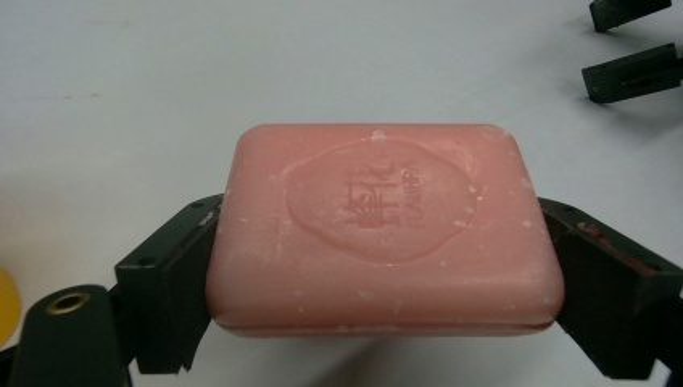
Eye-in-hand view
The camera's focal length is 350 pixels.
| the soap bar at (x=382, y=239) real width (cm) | 4.6 |
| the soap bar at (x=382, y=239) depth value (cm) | 6.8 |
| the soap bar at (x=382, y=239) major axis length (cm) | 6.7 |
